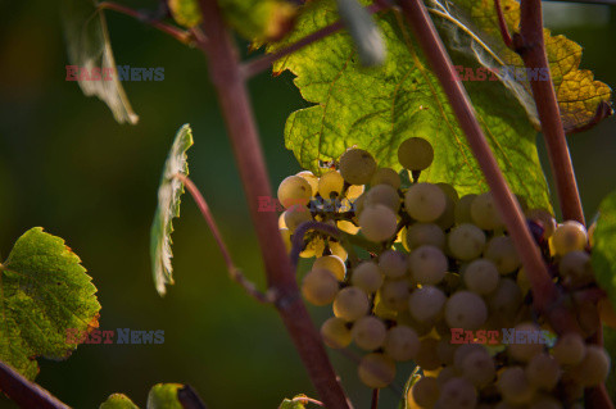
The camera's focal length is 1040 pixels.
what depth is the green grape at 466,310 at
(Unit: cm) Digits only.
36.1
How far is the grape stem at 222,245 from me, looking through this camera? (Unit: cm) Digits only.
35.2
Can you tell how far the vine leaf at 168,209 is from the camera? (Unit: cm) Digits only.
37.6
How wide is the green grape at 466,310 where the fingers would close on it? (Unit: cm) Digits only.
1.4
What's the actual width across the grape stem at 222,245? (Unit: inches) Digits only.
0.1
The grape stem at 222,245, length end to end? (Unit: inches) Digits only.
1.9
